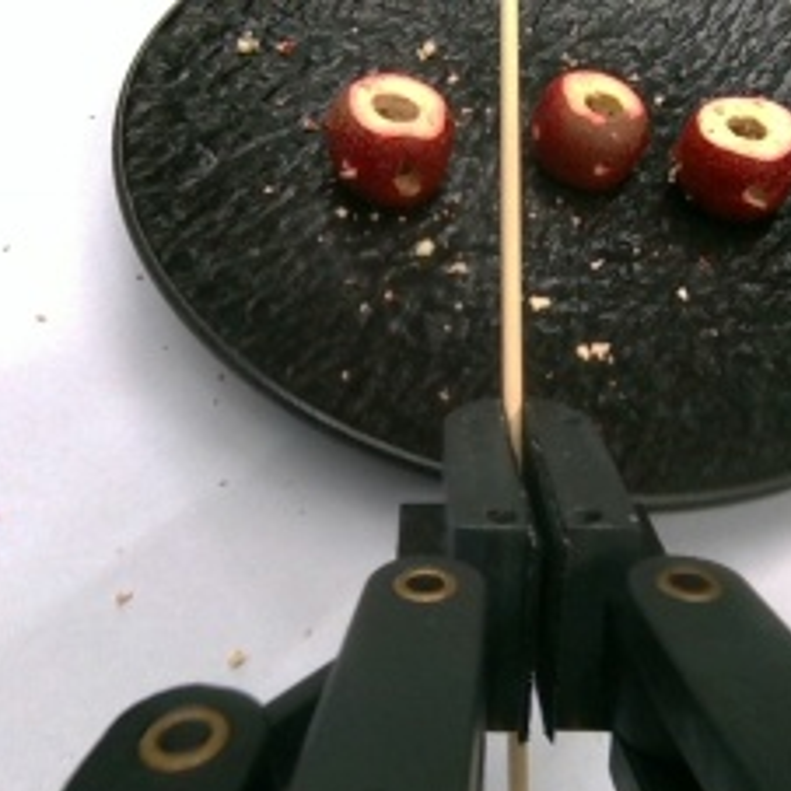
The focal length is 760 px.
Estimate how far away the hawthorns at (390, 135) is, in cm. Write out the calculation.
True size ≈ 3.1 cm
Edges: (390, 75), (390, 208)
Apparent size = 208 − 75 = 133 px
Distance = focal length × true size / apparent size = 760 × 3.1 / 133 = 17.7 cm
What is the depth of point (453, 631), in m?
0.063
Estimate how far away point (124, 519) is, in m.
0.146
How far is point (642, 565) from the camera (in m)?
0.072
